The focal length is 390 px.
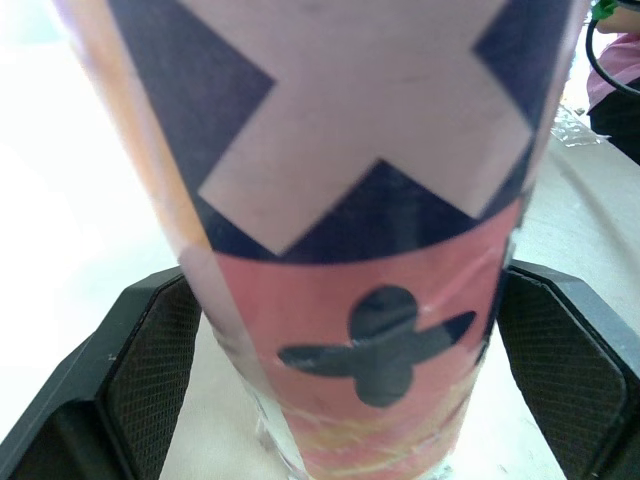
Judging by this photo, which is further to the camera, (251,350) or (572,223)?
(572,223)

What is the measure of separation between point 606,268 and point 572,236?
0.021 metres

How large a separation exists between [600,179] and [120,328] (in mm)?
231

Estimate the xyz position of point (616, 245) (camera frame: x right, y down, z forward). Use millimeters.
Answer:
(125, 2, 164)

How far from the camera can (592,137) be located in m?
0.237

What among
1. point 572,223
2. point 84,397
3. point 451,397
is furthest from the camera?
point 572,223

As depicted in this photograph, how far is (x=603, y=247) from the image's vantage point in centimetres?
16.3

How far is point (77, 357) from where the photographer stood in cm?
6.0

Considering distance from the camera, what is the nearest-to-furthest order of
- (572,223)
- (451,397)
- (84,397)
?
(84,397)
(451,397)
(572,223)

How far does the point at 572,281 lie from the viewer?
72mm

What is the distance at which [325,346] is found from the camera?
0.058 meters

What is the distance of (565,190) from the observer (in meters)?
0.198

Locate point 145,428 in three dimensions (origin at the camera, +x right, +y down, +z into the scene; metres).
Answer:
(-0.029, 0.032, 0.065)

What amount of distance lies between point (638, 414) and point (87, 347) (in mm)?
83

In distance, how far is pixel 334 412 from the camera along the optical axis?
66mm

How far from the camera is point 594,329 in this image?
6.3cm

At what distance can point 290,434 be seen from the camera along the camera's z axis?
7.5 cm

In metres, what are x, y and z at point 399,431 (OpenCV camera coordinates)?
(0.014, 0.035, 0.071)

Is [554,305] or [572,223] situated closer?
[554,305]

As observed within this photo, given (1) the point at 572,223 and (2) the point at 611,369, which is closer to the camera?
(2) the point at 611,369

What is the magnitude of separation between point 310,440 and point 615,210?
0.184 meters

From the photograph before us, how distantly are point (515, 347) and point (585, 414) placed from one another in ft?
0.061

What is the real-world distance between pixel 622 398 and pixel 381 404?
0.035 m
